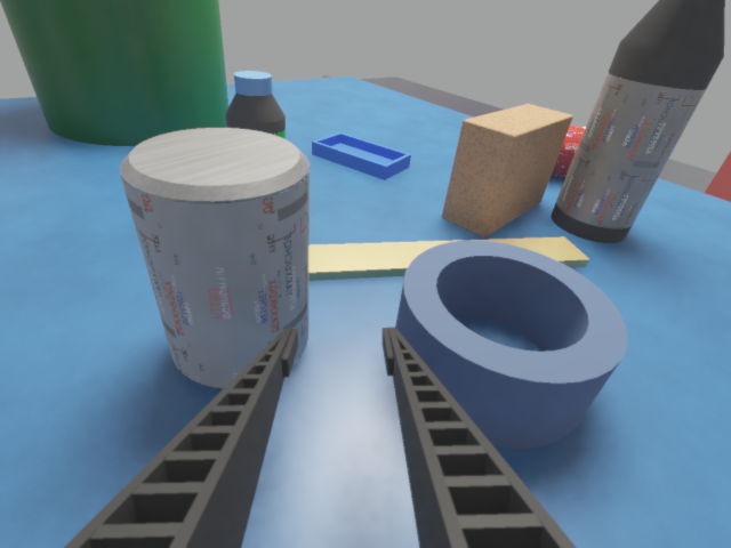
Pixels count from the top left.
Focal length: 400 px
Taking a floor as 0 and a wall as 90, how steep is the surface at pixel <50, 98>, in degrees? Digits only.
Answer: 89
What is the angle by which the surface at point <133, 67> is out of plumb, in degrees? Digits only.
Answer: 1
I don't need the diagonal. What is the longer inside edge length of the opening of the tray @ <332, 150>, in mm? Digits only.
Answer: 96
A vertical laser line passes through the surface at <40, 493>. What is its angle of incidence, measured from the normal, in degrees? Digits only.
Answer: 0
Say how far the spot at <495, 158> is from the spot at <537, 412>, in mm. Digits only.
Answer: 210
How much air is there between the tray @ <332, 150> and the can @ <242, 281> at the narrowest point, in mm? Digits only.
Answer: 228
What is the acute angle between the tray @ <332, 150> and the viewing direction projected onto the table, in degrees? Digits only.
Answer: 59
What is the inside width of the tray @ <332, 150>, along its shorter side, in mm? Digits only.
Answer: 47
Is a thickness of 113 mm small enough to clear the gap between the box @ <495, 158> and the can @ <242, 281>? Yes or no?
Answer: Yes.
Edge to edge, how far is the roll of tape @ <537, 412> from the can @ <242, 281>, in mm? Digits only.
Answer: 49
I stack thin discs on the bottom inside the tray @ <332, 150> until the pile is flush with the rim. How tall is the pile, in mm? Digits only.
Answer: 12
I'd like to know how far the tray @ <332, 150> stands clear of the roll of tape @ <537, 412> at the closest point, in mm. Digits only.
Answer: 202
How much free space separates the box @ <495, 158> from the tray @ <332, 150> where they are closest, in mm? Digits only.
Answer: 90
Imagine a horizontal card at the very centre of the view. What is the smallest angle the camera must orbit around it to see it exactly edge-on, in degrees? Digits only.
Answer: 36
